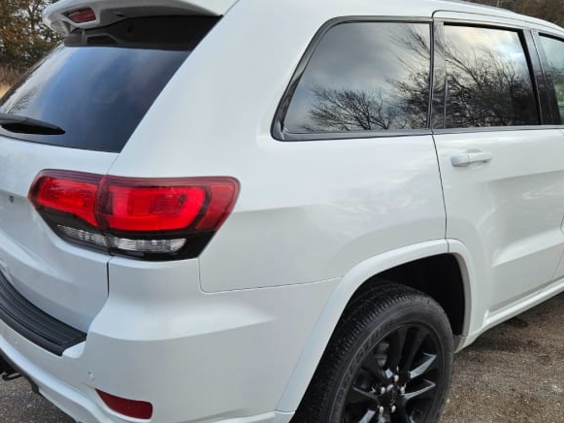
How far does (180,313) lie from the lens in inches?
56.9

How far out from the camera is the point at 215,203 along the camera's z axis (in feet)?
4.79

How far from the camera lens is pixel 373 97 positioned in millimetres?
1955

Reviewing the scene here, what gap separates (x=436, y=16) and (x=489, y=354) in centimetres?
196

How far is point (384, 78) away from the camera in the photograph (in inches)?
79.0

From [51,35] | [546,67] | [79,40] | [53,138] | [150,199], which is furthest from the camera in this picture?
[51,35]

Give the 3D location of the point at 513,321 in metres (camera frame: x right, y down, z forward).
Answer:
(1.58, 0.76, 3.47)

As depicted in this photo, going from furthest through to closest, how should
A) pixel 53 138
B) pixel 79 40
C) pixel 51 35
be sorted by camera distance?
pixel 51 35, pixel 79 40, pixel 53 138

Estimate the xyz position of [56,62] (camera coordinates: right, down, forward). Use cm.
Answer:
(-91, -60, 219)

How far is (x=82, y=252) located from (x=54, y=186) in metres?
0.22

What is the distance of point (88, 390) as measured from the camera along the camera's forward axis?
160 cm

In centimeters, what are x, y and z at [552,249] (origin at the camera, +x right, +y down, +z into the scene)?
(142, 20, 267)

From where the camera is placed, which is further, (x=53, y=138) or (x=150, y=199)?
(x=53, y=138)

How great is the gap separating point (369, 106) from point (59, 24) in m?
1.37

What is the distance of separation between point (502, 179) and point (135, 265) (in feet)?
5.32

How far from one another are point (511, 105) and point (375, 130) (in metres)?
1.00

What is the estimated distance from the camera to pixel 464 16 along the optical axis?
7.70 feet

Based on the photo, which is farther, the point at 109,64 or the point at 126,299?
the point at 109,64

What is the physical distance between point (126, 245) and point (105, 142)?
351 mm

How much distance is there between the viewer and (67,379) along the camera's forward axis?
167 cm

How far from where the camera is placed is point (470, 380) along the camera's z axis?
109 inches

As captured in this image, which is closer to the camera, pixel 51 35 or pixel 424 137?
pixel 424 137

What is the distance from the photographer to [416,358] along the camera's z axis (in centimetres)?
213
